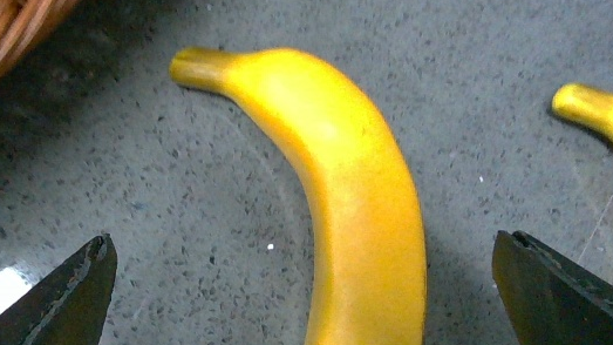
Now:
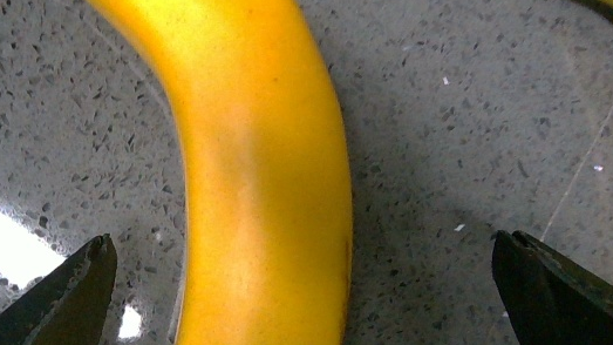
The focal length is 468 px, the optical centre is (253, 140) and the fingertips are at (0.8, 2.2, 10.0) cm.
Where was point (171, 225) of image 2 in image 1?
[295, 268]
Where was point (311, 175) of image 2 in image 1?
[402, 229]
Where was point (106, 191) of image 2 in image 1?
[252, 242]
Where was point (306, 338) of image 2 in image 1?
[402, 329]
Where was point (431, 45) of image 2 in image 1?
[470, 153]
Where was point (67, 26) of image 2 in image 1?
[230, 132]
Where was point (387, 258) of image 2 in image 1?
[444, 303]
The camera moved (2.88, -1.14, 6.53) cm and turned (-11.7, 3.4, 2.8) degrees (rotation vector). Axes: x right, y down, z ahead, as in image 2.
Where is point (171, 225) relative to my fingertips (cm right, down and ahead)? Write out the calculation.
Same point in image 1: (295, 268)
Lens distortion: small
Corrected for the turn = (295, 268) rotated by (11.7, -3.4, -2.8) degrees = (270, 168)
Parallax in x = 270 − 171 = 99 px
Pixels from centre = 270 − 253 = 17 px
Depth = (focal length × move right − pixels from centre × move ahead) / parallax = (468 × 2.88 − 17 × 6.53) / 99 = (1347.84 − 111.01) / 99 = 1236.83 / 99 = 12.5 cm
Right of the camera = (x − centre x) × depth / focal length = (171 − 253) × 12.5 / 468 = -2.2 cm
Down from the camera = (y − centre y) × depth / focal length = (225 − 140) × 12.5 / 468 = 2.3 cm
From the fingertips = (right, down, depth) − fingertips = (-2.2, 2.3, 12.5) − (0.8, 2.2, 10.0) = (-3.0, 0.1, 2.5) cm
Between the fingers? no
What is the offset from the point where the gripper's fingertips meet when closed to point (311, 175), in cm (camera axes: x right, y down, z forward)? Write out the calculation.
Same point in image 1: (402, 229)
Lens distortion: small
Corrected for the turn = (402, 229) rotated by (11.7, -3.4, -2.8) degrees = (371, 125)
Parallax in x = 371 − 311 = 60 px
Pixels from centre = 371 − 253 = 118 px
Depth = (focal length × move right − pixels from centre × move ahead) / parallax = (468 × 2.88 − 118 × 6.53) / 60 = (1347.84 − 770.54) / 60 = 577.3 / 60 = 9.6 cm
Right of the camera = (x − centre x) × depth / focal length = (311 − 253) × 9.6 / 468 = 1.2 cm
Down from the camera = (y − centre y) × depth / focal length = (175 − 140) × 9.6 / 468 = 0.7 cm
From the fingertips = (right, down, depth) − fingertips = (1.2, 0.7, 9.6) − (0.8, 2.2, 10.0) = (0.4, -1.5, -0.4) cm
Between the fingers? maybe
